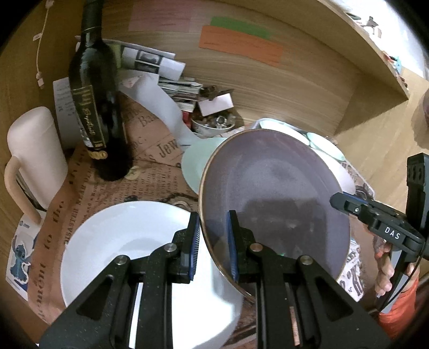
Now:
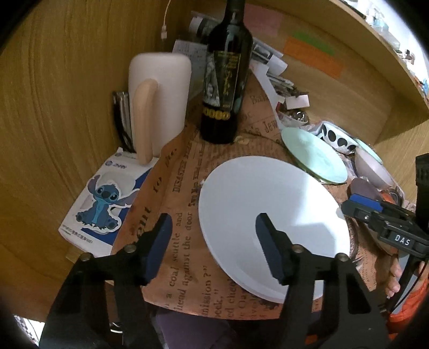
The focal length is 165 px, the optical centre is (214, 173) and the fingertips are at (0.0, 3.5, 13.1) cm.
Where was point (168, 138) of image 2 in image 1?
[52, 195]
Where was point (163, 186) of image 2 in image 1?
[55, 241]
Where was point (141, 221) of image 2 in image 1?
[40, 275]
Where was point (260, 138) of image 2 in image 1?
[155, 166]
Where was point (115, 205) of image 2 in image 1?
[24, 263]
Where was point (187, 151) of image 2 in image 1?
[80, 196]
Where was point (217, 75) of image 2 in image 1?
[79, 115]
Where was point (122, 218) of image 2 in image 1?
[28, 274]
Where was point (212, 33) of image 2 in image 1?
[70, 67]
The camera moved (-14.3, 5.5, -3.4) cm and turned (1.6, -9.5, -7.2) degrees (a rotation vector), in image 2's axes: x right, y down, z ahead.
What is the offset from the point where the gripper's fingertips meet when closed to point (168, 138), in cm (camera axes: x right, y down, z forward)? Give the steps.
In image 1: (52, 195)
Lens distortion: too large to triangulate
Estimated depth ≈ 21.3 cm
Right of the camera ≈ -6.1 cm
Down from the camera ≈ -4.7 cm
From the fingertips = (right, down, depth) − fingertips = (-6.1, -4.7, 21.3) − (0.0, 3.5, 13.1) = (-6.1, -8.2, 8.2) cm
Between the fingers? no
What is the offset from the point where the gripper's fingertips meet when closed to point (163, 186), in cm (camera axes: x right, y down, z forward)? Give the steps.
In image 1: (55, 241)
Lens distortion: too large to triangulate
Estimated depth ≈ 19.5 cm
Right of the camera ≈ -6.2 cm
Down from the camera ≈ 1.7 cm
From the fingertips = (right, down, depth) − fingertips = (-6.2, 1.7, 19.5) − (0.0, 3.5, 13.1) = (-6.2, -1.8, 6.4) cm
Between the fingers? no
